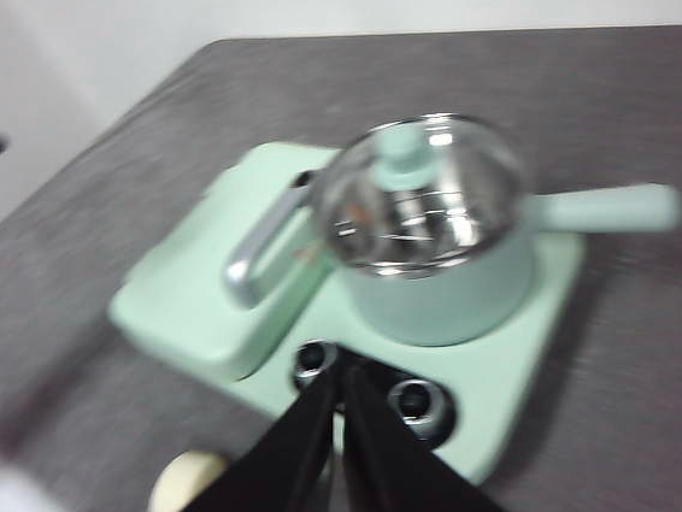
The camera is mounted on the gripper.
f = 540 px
(1) Quick one: depth of the surface at column 300, row 281?
Solution: About 45.0 centimetres
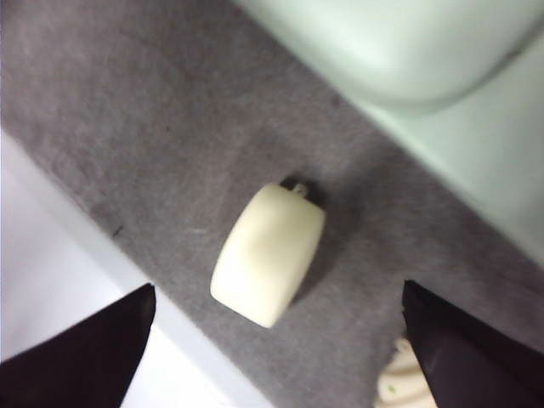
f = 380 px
(2) Quick one: depth of the surface at column 32, row 191?
Solution: About 23.4 centimetres
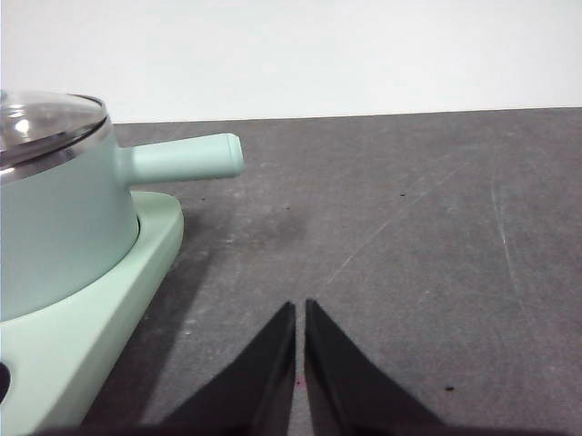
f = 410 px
(3) Quick one: depth of the surface at column 55, row 80?
Solution: About 70.4 centimetres
